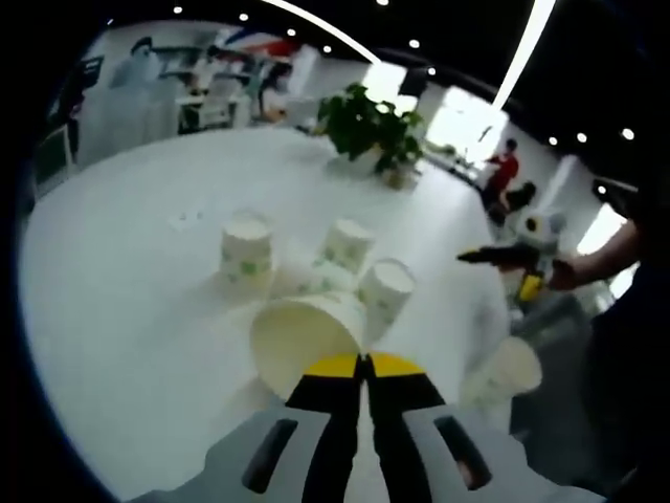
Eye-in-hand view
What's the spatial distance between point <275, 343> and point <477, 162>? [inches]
About 197.1 inches.
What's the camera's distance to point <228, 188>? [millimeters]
About 399 millimeters.
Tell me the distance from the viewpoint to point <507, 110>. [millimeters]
About 3321 millimeters.
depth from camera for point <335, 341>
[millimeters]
About 107 millimeters.
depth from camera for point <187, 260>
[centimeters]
About 23.6 centimeters.
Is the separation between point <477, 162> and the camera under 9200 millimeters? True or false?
True.
